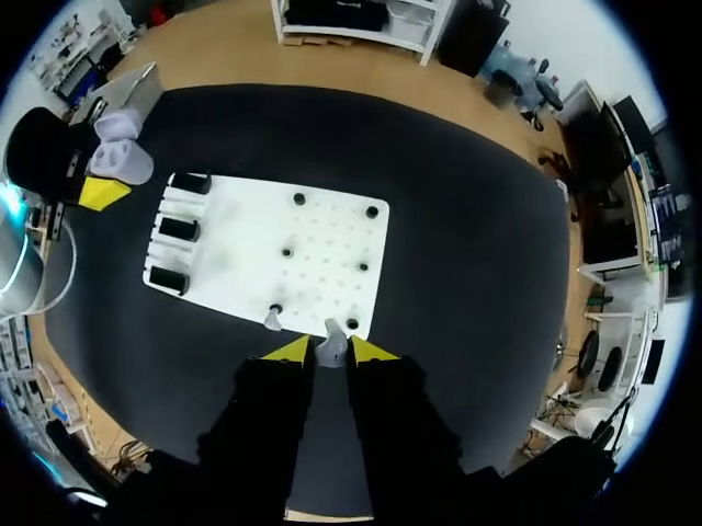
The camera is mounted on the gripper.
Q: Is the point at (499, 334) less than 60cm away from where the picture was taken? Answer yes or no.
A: yes
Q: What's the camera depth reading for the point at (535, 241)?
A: approximately 27.0cm
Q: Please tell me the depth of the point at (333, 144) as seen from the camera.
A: approximately 27.3cm
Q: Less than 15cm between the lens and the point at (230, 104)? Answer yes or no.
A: no
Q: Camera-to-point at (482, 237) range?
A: approximately 26.5cm
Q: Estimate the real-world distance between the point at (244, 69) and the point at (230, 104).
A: approximately 149.0cm
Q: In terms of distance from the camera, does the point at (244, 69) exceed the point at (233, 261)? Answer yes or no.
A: yes
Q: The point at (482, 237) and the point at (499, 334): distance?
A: approximately 13.8cm
